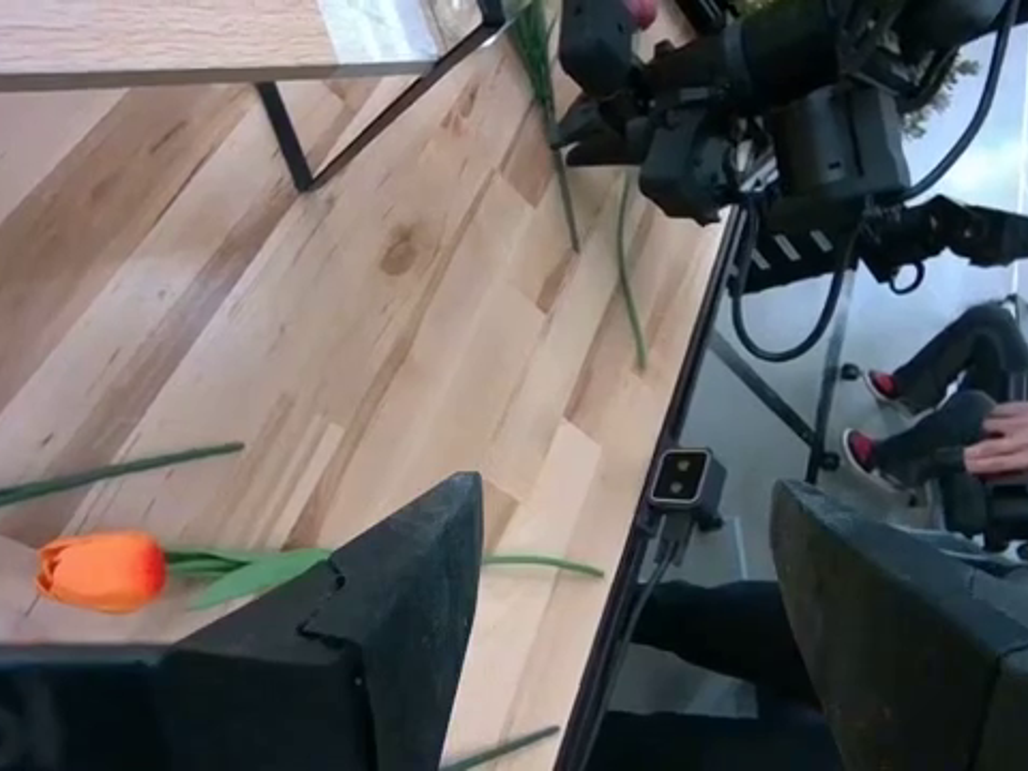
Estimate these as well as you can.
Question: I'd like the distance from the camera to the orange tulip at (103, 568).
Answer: 0.279 meters

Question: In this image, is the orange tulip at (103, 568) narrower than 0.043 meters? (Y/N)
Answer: Y

